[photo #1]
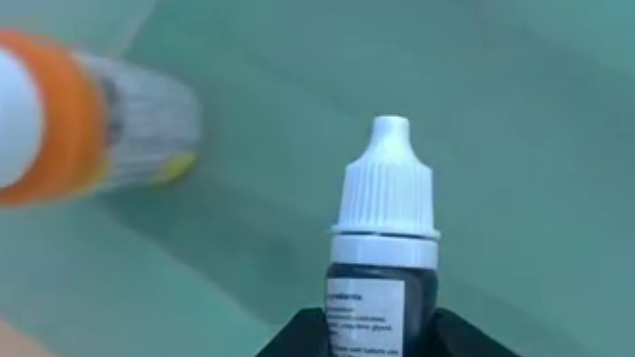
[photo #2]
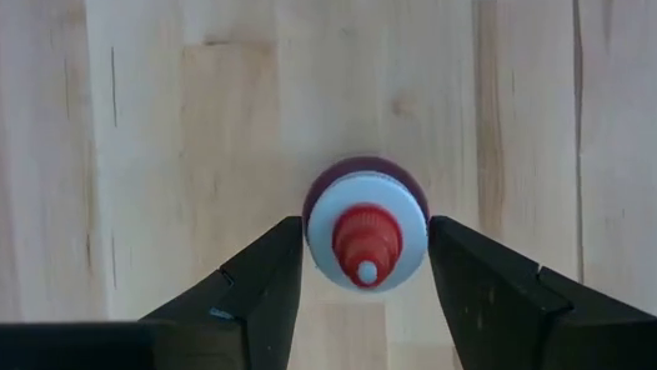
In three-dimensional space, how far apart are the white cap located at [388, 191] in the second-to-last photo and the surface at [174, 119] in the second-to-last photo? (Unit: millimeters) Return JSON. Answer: {"value_mm": 95}
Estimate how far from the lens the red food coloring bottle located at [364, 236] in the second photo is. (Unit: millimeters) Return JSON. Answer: {"value_mm": 85}
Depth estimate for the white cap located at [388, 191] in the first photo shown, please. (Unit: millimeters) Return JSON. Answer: {"value_mm": 97}
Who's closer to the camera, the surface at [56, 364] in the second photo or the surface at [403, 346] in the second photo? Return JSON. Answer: {"value": "surface at [56, 364] in the second photo"}
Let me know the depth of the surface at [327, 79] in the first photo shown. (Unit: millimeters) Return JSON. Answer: {"value_mm": 194}
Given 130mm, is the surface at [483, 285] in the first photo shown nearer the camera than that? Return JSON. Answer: {"value": false}
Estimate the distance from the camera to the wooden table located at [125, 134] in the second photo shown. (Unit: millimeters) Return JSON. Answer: {"value_mm": 191}
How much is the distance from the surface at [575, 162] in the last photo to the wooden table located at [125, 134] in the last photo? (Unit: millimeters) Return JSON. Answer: {"value_mm": 207}
